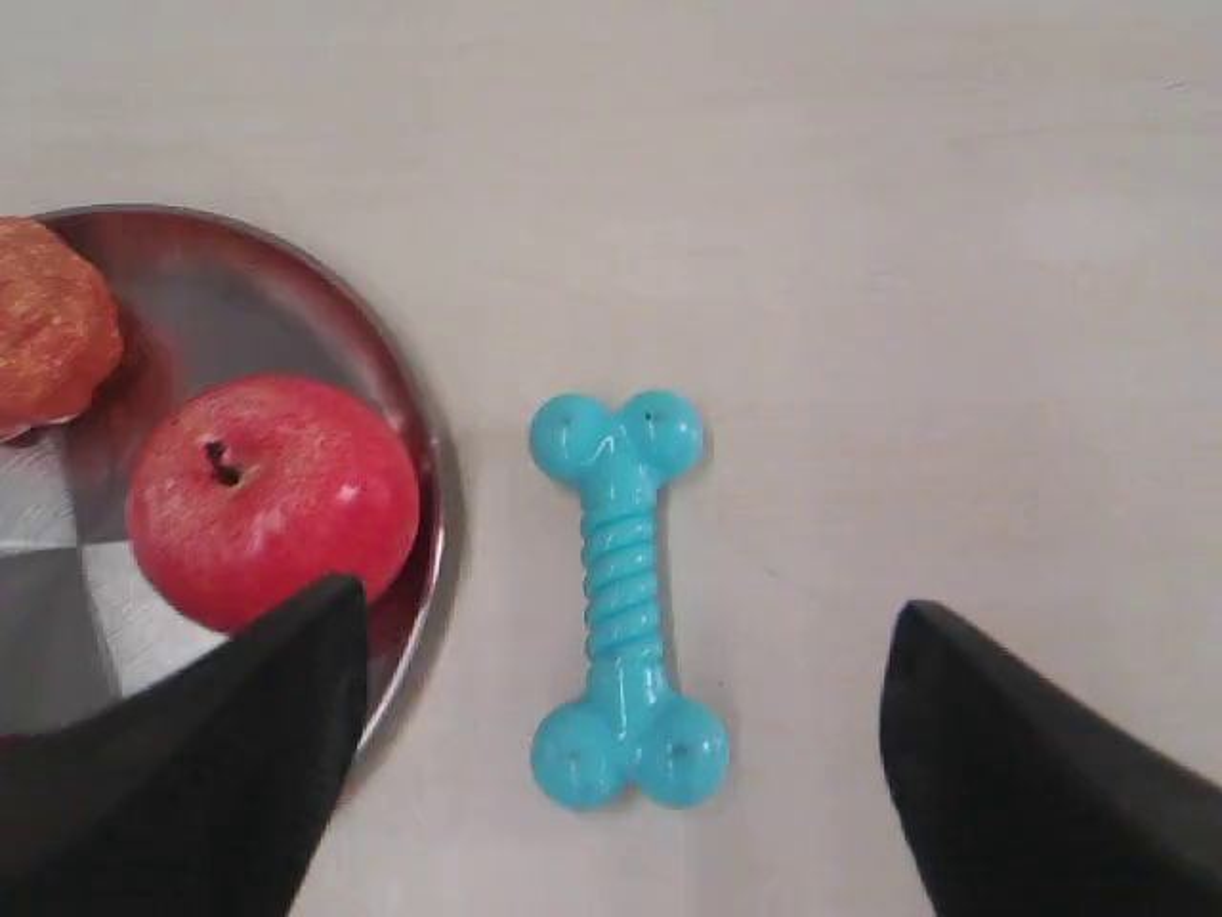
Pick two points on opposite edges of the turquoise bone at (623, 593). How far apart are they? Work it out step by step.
True size ~ 12.2 cm
Edge pixels: (616, 408), (631, 788)
Apparent size = sqrt((631 - 616)**2 + (788 - 408)**2) = 380 px
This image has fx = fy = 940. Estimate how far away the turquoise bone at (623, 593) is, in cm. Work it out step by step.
Distance = focal length * true size / apparent size = 940 * 12.2 / 380 = 30.2 cm
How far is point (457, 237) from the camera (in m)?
0.384
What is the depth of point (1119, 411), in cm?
34.2
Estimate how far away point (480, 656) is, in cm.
32.1
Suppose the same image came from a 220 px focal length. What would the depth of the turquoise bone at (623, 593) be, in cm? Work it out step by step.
Distance = focal length * true size / apparent size = 220 * 12.2 / 380 = 7.1 cm
